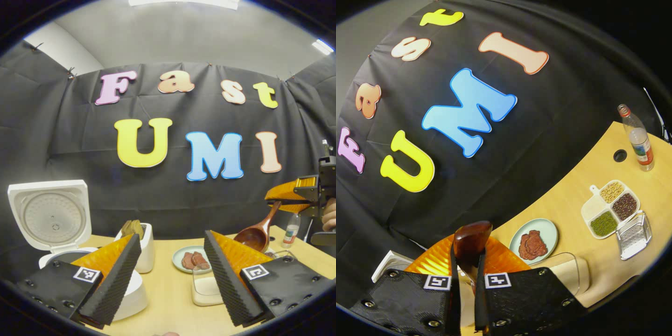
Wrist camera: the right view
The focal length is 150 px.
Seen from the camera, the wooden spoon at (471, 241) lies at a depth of 80mm.
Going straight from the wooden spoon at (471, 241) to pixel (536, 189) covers 666mm.
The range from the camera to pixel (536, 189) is 718mm.
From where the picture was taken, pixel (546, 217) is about 538mm away.
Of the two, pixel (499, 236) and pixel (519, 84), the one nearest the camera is pixel (519, 84).
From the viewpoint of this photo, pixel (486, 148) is 639mm away.
